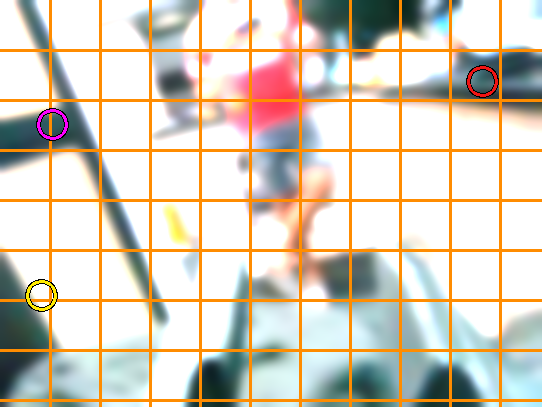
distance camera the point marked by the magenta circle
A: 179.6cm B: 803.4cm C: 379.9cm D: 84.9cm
D
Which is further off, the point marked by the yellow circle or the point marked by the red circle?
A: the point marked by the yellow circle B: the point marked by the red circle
B
